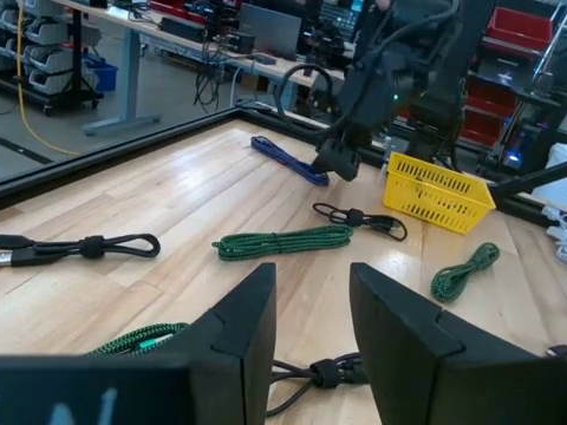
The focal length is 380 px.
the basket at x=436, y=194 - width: 14.0 centimetres
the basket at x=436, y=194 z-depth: 53.2 centimetres
